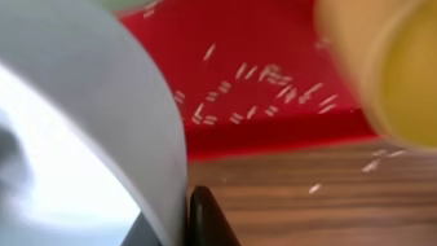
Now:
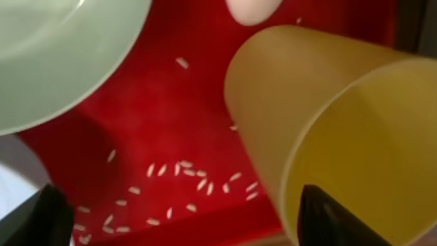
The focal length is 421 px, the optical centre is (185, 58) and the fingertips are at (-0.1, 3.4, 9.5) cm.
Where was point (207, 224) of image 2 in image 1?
[284, 127]
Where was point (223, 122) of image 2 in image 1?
[309, 37]
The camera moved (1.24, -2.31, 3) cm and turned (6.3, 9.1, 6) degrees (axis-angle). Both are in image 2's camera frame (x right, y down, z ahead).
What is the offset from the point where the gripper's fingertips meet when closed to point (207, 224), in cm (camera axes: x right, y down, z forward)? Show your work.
Same point in image 1: (284, 127)
Lens distortion: small
Without the rotation = (284, 127) rotated by (-6.3, -9.1, -6) degrees = (226, 166)
Shift in y = 166 - 224 = -58 px
Pixels from centre = 166 - 58 = 108 px
Depth = (focal length * move down - pixels from centre * move ahead) / shift = (421 * (-2.31) - 108 * 3) / (-58) = (-972.51 - 324) / (-58) = -1296.51 / (-58) = 22.4 cm
Right of the camera = (x - centre x) * depth / focal length = (207 - 185) * 22.4 / 421 = 1.2 cm
Down from the camera = (y - centre y) * depth / focal length = (224 - 58) * 22.4 / 421 = 8.8 cm
Offset = (right, down, depth) - fingertips = (1.2, 8.8, 22.4) - (-0.1, 3.4, 9.5) = (1.3, 5.4, 12.9) cm
If I closed now, would that point be between the fingertips? no
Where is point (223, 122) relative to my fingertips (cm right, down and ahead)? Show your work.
Same point in image 1: (309, 37)
Lens distortion: small
Without the rotation = (309, 37) rotated by (-6.3, -9.1, -6) degrees = (239, 74)
Shift in y = 74 - 122 = -48 px
Pixels from centre = 74 - 58 = 16 px
Depth = (focal length * move down - pixels from centre * move ahead) / shift = (421 * (-2.31) - 16 * 3) / (-48) = (-972.51 - 48) / (-48) = -1020.51 / (-48) = 21.3 cm
Right of the camera = (x - centre x) * depth / focal length = (223 - 185) * 21.3 / 421 = 1.9 cm
Down from the camera = (y - centre y) * depth / focal length = (122 - 58) * 21.3 / 421 = 3.2 cm
Offset = (right, down, depth) - fingertips = (1.9, 3.2, 21.3) - (-0.1, 3.4, 9.5) = (2.0, -0.2, 11.8) cm
If I closed now, would that point be between the fingertips? no
